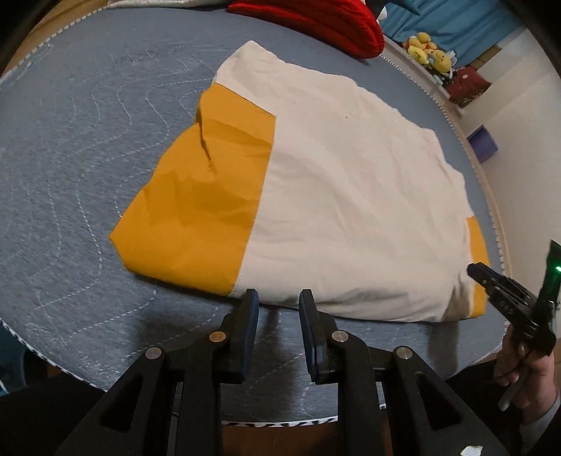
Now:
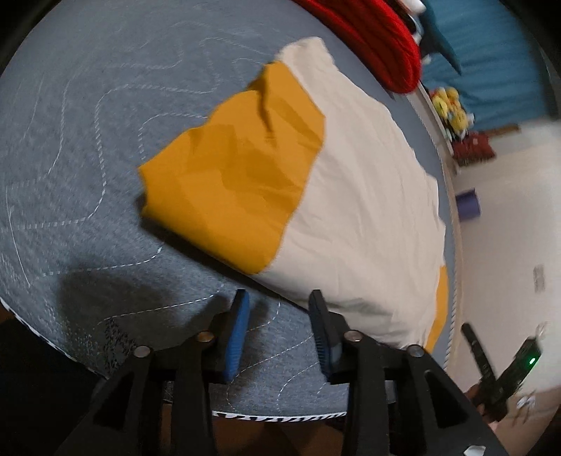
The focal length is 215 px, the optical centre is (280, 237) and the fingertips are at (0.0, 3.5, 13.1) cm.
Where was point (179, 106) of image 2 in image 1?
[141, 165]
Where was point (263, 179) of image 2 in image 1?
[215, 205]
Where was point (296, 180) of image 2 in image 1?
[248, 195]
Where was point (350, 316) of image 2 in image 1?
[357, 307]
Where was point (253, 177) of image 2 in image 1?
[206, 208]
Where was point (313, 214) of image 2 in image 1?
[278, 220]
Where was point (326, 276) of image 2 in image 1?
[307, 278]
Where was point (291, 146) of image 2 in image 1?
[238, 163]
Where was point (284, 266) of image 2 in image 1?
[253, 281]
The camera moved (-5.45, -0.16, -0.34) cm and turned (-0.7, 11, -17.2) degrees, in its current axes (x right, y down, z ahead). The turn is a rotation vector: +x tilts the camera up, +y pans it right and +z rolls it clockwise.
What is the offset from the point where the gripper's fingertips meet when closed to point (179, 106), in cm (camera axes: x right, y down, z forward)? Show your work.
Same point in image 1: (141, 165)
Lens distortion: too large to triangulate
Depth by eye ≈ 15.0 cm
Right of the camera ≈ -9.0 cm
Down from the camera ≈ -11.8 cm
From the fingertips = (right, down, depth) - fingertips = (-9.0, -11.8, 15.0) - (0.0, 3.5, 13.1) = (-9.0, -15.3, 1.9) cm
Would closing now pinch that exact spot? no
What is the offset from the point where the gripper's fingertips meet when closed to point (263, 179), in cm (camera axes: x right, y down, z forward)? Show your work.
Same point in image 1: (215, 205)
Lens distortion: small
Corrected for the turn = (215, 205) rotated by (0.7, -11, 17.2) degrees = (181, 174)
Parallax in x = 181 - 263 = -82 px
Pixels from centre = 181 - 280 = -99 px
Depth = (focal length * move right - pixels from centre * move ahead) / parallax = (215 * (-5.45) - (-99) * (-0.34)) / (-82) = (-1171.75 - 33.66) / (-82) = -1205.41 / (-82) = 14.7 cm
Right of the camera ≈ -1.2 cm
Down from the camera ≈ -4.1 cm
From the fingertips = (right, down, depth) - fingertips = (-1.2, -4.1, 14.7) - (0.0, 3.5, 13.1) = (-1.2, -7.6, 1.6) cm
Would closing now pinch that exact spot? no
